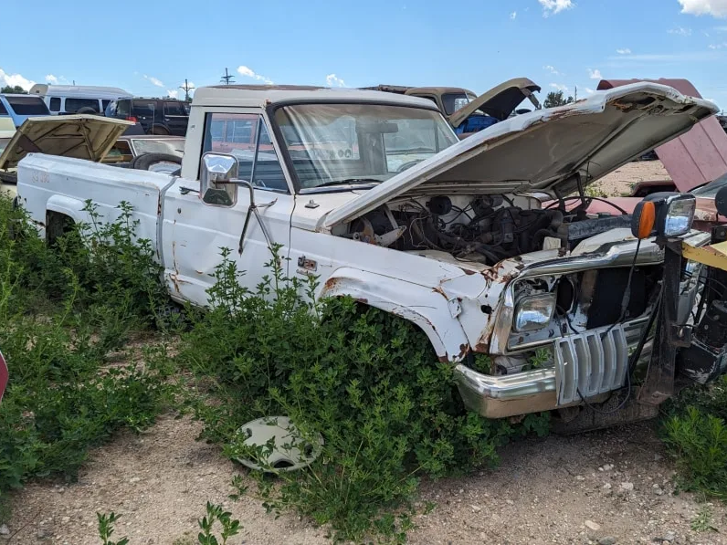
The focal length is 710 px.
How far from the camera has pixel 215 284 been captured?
4.46 metres

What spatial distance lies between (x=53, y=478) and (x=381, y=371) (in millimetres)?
1673

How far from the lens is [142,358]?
4.71 m

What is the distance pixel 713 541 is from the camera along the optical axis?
308 cm

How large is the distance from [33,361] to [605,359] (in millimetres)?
3075

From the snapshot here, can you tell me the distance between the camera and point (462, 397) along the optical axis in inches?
130

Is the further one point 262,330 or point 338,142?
point 338,142

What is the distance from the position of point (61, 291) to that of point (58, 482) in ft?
10.0

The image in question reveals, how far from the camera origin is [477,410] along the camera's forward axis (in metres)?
3.22

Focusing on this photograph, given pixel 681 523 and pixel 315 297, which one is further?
pixel 315 297

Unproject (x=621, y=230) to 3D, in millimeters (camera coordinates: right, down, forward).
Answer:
(1415, -231, 3858)

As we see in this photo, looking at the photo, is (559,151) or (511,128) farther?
(559,151)

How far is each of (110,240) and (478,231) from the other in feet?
9.87

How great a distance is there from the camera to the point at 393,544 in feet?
9.75

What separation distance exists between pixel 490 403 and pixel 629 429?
4.62 feet

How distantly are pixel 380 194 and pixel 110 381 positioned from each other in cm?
181

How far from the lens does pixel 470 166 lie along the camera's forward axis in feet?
13.6

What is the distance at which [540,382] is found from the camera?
127 inches

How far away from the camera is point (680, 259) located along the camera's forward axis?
3.25 metres

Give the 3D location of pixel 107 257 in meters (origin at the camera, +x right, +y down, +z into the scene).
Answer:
(-1.93, -0.11, 5.41)

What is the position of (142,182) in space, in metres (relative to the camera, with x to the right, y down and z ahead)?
(-1.65, -0.68, 5.36)

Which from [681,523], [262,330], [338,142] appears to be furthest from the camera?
[338,142]

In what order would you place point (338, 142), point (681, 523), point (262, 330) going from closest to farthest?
1. point (681, 523)
2. point (262, 330)
3. point (338, 142)
